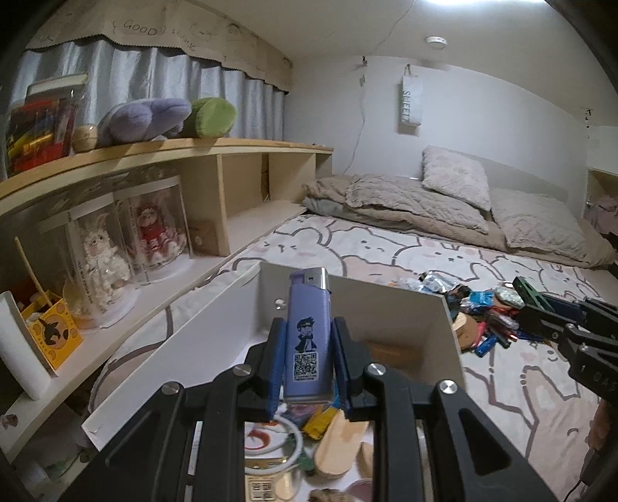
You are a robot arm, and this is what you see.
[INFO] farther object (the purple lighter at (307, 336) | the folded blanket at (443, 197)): The folded blanket
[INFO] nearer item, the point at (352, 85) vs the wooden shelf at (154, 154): The wooden shelf at (154, 154)
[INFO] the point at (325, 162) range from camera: 134.9 centimetres
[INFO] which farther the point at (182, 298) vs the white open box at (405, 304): The point at (182, 298)
